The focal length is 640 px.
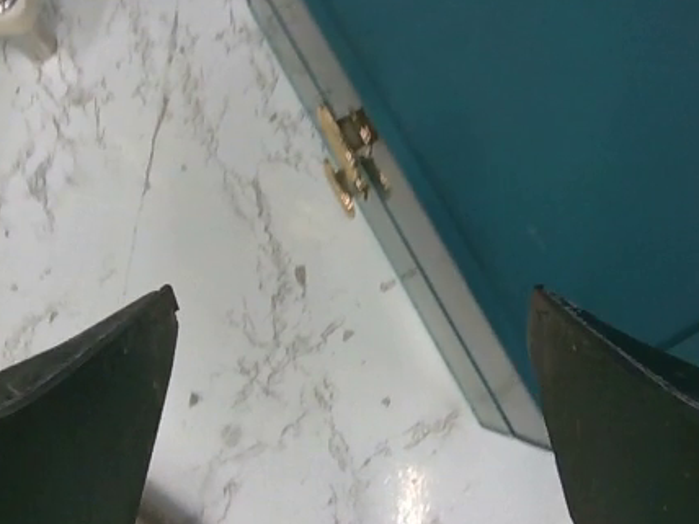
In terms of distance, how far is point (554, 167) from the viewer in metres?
0.27

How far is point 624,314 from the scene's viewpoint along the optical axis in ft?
0.84

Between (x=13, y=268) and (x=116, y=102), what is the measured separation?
0.13m

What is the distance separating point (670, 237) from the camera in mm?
261

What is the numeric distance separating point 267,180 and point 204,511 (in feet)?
0.69

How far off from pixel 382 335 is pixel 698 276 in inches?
7.85

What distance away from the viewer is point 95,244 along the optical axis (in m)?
0.42

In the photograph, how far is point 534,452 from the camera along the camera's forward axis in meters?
0.40

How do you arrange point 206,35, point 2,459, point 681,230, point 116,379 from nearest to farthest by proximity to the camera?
point 2,459, point 116,379, point 681,230, point 206,35

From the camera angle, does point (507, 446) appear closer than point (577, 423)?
No

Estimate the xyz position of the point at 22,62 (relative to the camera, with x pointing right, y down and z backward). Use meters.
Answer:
(-0.233, -0.142, -0.446)

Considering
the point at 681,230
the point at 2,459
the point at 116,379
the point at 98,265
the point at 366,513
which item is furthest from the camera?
the point at 98,265

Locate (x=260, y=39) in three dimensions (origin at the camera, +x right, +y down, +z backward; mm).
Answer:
(-64, -160, -450)

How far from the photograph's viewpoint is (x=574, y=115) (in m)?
0.27

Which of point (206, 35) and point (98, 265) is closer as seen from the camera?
point (98, 265)

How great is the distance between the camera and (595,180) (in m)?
0.27

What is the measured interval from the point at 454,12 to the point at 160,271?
0.25 meters

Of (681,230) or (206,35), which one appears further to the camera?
(206,35)

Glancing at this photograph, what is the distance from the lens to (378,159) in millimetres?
290

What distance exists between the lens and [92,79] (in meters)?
0.44

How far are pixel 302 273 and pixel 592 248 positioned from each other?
0.672 ft

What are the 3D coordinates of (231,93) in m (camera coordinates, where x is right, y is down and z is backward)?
(-0.083, -0.118, -0.442)

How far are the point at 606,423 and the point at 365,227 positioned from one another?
0.32 metres
